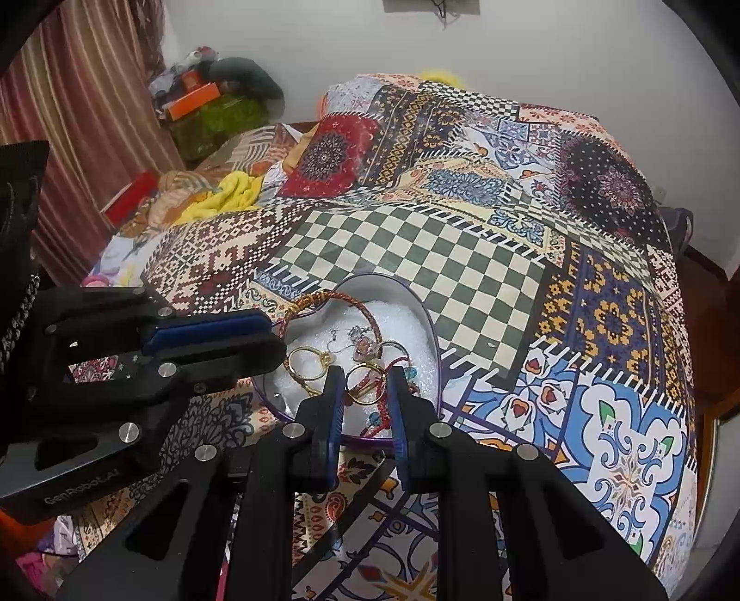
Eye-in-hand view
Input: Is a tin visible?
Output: yep
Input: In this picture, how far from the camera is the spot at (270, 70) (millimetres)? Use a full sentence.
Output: Looking through the camera, the spot at (270, 70) is about 1158 millimetres away.
